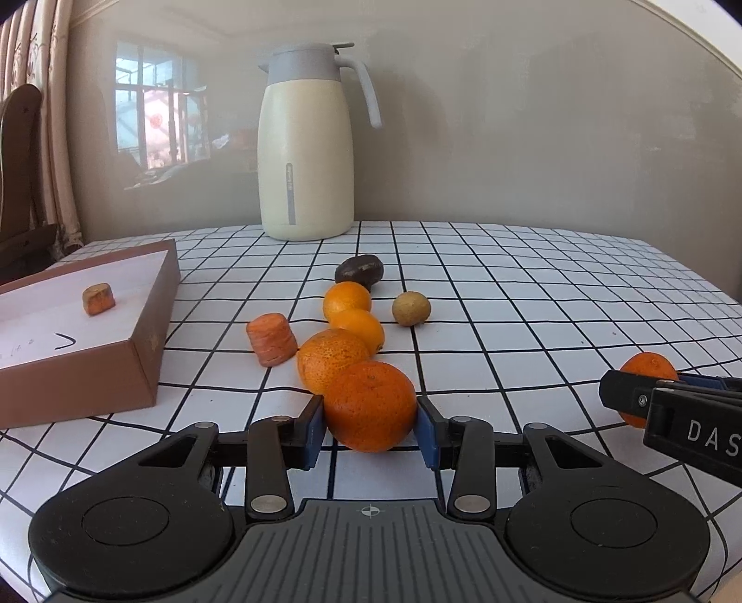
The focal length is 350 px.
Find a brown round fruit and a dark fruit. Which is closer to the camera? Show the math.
Brown round fruit: pixel (411, 309), depth ~ 23.9 cm
Dark fruit: pixel (360, 270), depth ~ 27.9 cm
Comparison: 23.9 < 27.9
Closer: brown round fruit
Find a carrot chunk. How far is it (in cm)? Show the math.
Location: (271, 339)
Opposite edges: (261, 315), (283, 363)
Span in pixels = sqrt((283 - 261)**2 + (363 - 315)**2) = 53 px
Actual span ~ 3.3 cm
Distance = focal length * actual span / span in pixels = 350 * 3.3 / 53 = 21.8 cm
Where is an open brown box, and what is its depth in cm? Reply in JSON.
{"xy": [153, 325], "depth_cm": 19.8}
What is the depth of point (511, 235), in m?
0.468
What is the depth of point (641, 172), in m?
0.476
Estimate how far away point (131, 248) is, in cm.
29.3
